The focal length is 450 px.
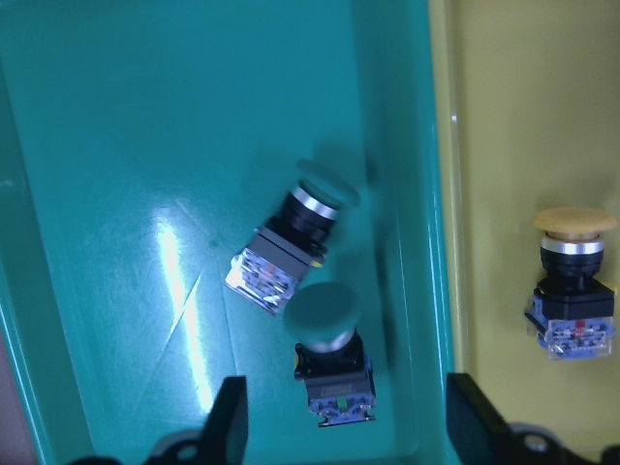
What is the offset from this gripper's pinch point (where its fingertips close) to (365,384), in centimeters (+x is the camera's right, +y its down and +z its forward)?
(1.5, 1.8, 6.5)

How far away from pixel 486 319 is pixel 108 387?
23.7cm

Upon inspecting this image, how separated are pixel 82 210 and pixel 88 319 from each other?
0.220 feet

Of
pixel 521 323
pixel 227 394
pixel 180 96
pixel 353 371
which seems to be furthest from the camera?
pixel 521 323

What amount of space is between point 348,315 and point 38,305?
18.6cm

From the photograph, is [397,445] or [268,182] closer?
[268,182]

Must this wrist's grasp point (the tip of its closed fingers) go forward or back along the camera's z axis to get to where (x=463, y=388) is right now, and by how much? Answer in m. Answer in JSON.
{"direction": "back", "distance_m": 0.023}

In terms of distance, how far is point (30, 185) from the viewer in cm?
25.9

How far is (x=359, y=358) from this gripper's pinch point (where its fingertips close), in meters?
0.068

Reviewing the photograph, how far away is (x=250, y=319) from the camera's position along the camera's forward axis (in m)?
0.270

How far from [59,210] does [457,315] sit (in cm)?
23.5

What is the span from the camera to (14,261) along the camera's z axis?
256mm

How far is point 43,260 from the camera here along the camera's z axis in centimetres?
26.7

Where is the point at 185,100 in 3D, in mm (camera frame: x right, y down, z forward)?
(-69, -72, 246)

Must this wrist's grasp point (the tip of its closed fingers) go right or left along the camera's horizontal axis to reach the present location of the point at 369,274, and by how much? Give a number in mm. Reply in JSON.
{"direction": "right", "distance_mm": 22}

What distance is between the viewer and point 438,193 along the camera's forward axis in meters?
0.226

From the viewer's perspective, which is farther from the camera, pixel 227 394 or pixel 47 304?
pixel 47 304

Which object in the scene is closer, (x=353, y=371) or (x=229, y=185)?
(x=353, y=371)

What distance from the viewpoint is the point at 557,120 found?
0.795ft

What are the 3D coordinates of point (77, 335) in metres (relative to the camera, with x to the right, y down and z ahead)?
(-0.145, 0.064, 0.277)

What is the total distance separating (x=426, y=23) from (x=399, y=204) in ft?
0.297

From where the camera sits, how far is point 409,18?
21.1 centimetres

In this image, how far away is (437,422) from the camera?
0.825 feet

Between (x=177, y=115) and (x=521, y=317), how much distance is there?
22.9 centimetres

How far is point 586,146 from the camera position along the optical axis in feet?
0.803

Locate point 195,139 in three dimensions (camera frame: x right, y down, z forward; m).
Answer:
(-0.065, -0.051, 0.251)

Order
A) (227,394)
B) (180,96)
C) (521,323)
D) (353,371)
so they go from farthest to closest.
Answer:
(521,323) > (180,96) > (353,371) > (227,394)
